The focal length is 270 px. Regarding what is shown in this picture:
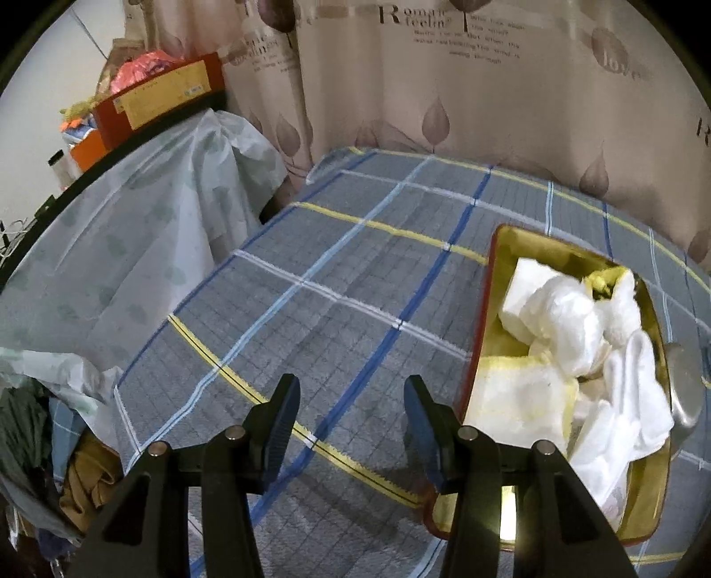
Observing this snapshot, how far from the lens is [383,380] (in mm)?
182

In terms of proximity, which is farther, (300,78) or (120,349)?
(120,349)

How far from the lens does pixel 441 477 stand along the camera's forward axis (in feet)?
0.209

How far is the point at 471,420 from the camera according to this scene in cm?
13.8

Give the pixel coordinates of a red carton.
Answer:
[165, 94]

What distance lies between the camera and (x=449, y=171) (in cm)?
36.1

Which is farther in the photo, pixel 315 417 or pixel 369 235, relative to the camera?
pixel 369 235

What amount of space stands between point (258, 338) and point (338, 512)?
0.488 feet

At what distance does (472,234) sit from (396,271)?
0.102 metres

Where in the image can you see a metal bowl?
[687,383]

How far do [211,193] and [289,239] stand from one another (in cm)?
44.7

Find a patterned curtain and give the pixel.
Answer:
(489, 89)

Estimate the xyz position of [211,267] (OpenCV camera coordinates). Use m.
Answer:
(-0.350, -0.096, 0.613)

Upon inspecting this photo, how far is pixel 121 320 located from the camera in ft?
1.621

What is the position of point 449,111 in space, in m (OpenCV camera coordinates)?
(0.161, -0.319, 0.342)

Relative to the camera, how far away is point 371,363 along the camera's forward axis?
0.192 meters

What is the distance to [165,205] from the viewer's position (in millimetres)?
507

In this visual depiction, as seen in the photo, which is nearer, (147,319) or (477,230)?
(477,230)

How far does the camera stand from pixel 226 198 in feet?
2.030

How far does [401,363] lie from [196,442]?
166 mm
